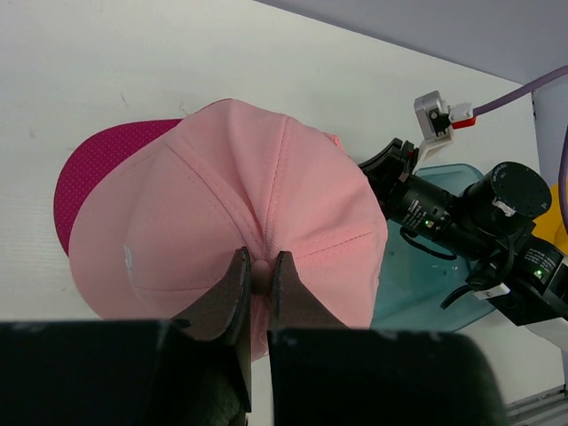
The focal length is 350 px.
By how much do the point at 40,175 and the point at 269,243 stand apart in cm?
35.7

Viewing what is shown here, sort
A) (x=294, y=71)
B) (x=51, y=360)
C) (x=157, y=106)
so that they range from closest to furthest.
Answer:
(x=51, y=360) → (x=157, y=106) → (x=294, y=71)

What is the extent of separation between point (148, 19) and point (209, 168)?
39.2 centimetres

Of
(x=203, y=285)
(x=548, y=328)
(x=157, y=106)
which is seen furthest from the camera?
(x=157, y=106)

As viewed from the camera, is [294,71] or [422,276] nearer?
[294,71]

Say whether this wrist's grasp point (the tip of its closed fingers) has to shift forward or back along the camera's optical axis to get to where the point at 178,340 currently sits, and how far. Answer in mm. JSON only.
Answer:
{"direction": "back", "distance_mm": 113}

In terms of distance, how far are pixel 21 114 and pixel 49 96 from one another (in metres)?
0.035

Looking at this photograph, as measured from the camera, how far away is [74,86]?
410 millimetres

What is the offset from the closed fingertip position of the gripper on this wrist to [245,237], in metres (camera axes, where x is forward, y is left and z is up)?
(0.008, 0.011, 0.008)

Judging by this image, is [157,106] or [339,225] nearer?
[339,225]

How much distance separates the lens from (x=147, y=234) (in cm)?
17.7

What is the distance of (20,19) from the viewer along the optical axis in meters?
0.393

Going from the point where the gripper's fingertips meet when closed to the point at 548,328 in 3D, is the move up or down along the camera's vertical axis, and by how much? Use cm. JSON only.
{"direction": "down", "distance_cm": 9.3}

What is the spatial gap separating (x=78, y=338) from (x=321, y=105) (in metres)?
0.572

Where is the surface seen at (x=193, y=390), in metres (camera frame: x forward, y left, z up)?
(0.042, 0.011, -0.021)

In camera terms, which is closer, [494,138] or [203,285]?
[203,285]

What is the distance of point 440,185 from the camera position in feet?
1.826

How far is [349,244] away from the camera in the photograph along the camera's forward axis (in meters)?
0.166

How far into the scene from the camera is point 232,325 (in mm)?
74

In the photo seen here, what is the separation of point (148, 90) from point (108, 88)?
0.047m

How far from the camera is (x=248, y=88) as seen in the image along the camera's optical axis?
1.673 feet

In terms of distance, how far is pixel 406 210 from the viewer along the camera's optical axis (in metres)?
0.366

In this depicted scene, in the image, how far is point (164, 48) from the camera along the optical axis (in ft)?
1.515

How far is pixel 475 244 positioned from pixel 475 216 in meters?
0.038

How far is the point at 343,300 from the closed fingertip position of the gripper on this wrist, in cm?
4.2

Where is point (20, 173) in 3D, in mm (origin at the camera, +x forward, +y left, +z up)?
(378, 286, 48)

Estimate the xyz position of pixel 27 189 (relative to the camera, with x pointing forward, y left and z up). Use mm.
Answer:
(378, 280, 30)
